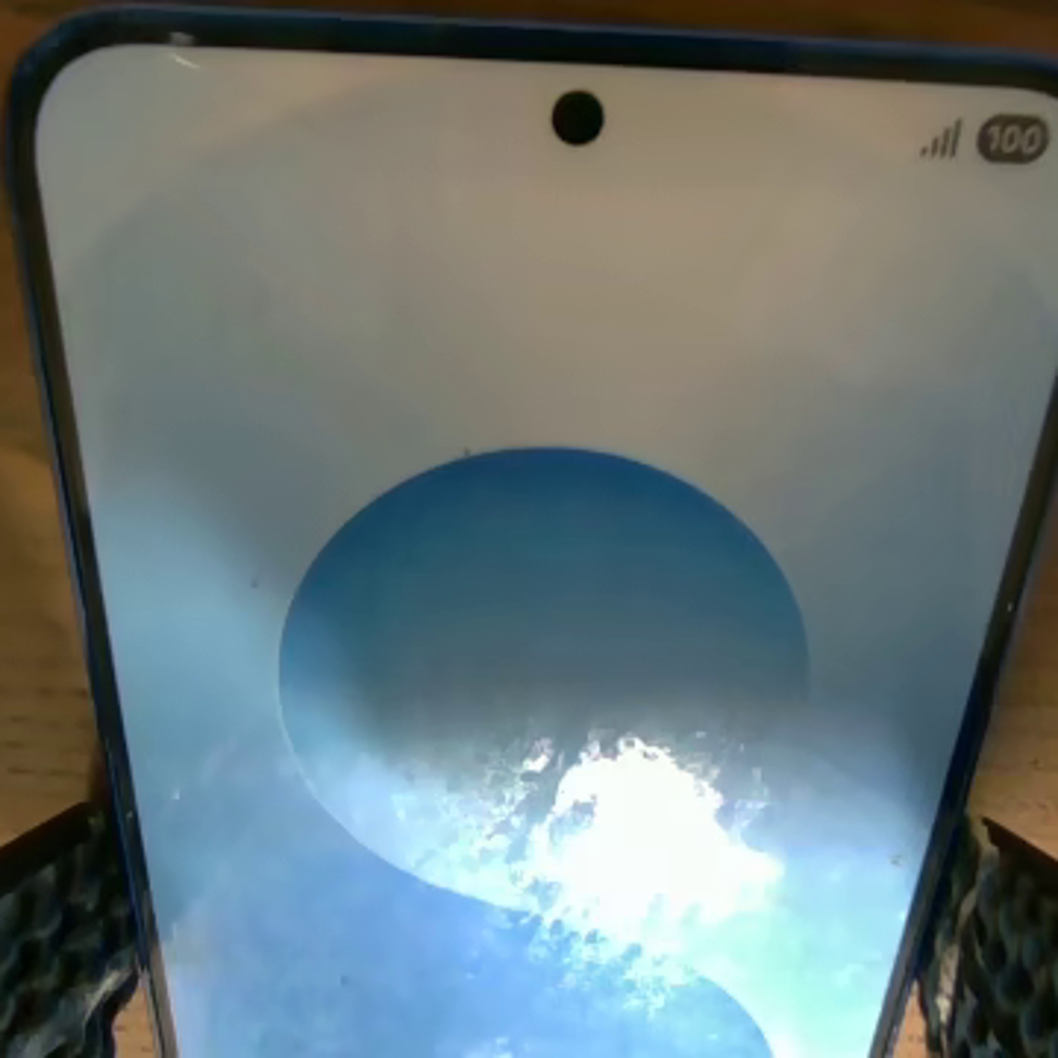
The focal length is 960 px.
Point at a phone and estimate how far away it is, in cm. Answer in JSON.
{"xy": [565, 327], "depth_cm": 6.9}
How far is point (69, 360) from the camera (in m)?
0.070
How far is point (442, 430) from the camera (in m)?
0.071
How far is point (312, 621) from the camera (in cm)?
7.7
